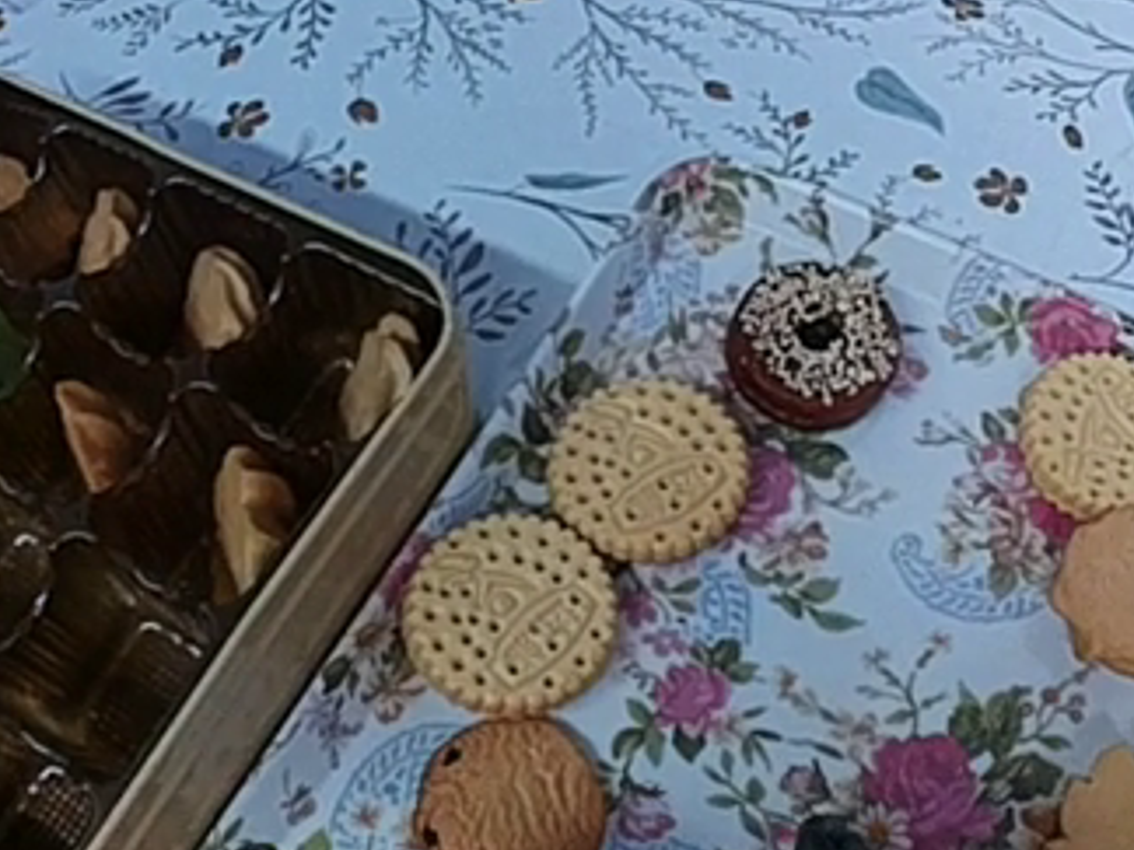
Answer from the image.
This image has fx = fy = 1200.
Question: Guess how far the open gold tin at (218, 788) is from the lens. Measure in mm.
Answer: 228 millimeters

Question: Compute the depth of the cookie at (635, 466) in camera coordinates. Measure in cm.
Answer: 27.8 centimeters

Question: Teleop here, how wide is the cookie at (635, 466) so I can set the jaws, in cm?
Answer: 4.7 centimeters

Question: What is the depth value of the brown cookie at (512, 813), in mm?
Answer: 236 millimeters

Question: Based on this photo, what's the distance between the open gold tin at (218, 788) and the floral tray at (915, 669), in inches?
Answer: 6.1 inches

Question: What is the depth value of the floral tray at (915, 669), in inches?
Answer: 10.0 inches

